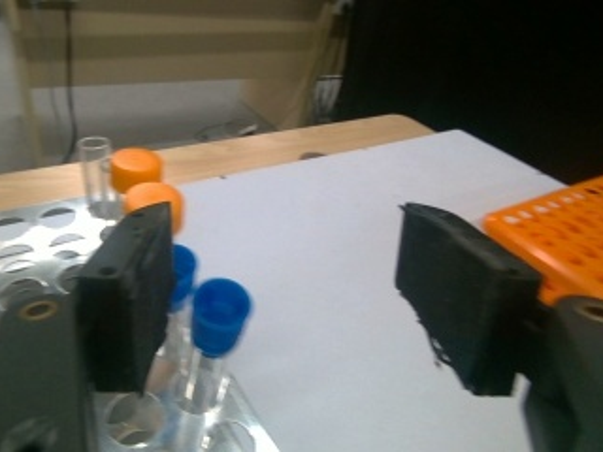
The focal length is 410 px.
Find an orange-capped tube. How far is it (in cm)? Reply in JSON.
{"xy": [134, 161], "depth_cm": 16.0}
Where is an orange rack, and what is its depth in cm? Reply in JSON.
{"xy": [573, 230], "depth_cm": 32.5}
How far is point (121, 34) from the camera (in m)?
1.39
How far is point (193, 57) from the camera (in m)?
1.57
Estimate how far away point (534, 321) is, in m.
0.07
